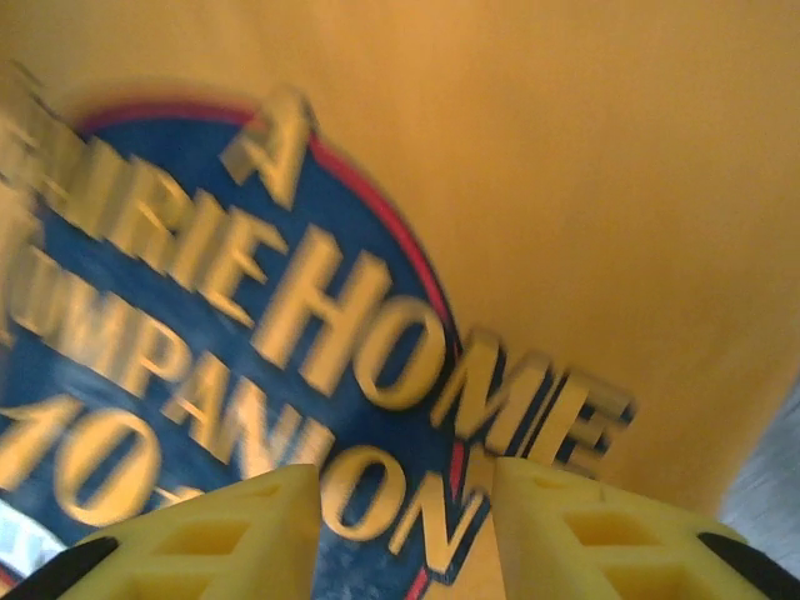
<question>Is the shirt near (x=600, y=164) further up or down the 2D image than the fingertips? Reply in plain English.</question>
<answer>In the 2D image, the shirt near (x=600, y=164) appears further up.</answer>
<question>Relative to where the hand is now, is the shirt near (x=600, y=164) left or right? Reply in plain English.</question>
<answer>Looks like right.</answer>
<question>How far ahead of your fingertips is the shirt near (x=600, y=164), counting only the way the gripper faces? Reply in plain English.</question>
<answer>44 mm.</answer>
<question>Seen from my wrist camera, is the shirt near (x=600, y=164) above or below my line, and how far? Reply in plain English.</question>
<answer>Just 53 mm up.</answer>
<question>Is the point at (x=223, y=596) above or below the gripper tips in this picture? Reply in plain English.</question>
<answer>The point at (x=223, y=596) appears below the gripper tips in the picture.</answer>
